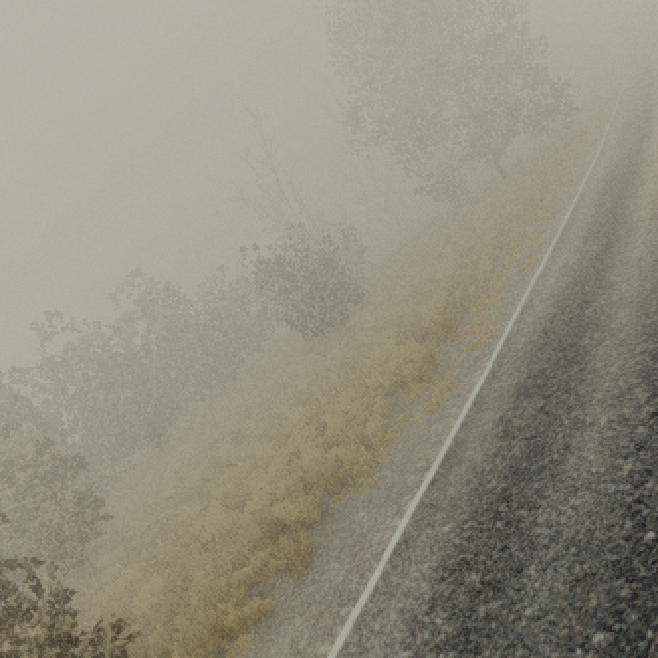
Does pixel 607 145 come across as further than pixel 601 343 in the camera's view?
Yes

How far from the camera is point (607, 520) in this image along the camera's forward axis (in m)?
5.24

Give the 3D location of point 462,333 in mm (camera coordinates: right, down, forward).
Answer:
(3074, 125, 14176)

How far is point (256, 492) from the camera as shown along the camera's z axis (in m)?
13.2

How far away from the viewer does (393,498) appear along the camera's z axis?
9.15 meters

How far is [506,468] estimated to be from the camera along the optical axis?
724cm

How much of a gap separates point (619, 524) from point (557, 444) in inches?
71.5

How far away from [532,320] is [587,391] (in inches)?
160

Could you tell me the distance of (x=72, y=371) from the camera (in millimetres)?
25551

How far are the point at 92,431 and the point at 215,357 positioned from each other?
757 centimetres

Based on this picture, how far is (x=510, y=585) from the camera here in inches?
212

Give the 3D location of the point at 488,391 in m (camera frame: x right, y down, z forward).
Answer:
(2.55, 1.00, 9.83)

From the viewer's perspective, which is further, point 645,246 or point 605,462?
point 645,246

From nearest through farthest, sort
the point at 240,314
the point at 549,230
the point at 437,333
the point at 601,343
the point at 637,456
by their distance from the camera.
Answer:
the point at 637,456 → the point at 601,343 → the point at 437,333 → the point at 549,230 → the point at 240,314

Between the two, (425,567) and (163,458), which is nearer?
(425,567)

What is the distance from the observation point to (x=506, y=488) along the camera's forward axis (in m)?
6.85

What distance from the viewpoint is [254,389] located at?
26326mm

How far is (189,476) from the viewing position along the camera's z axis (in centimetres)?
1770

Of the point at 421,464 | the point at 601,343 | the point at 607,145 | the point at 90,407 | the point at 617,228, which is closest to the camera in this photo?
the point at 601,343

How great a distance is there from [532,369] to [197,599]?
587 cm

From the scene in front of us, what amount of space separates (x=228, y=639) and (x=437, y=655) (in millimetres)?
4303

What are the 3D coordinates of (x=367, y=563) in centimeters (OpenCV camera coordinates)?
(51, 297, 791)

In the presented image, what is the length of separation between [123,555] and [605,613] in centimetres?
1383
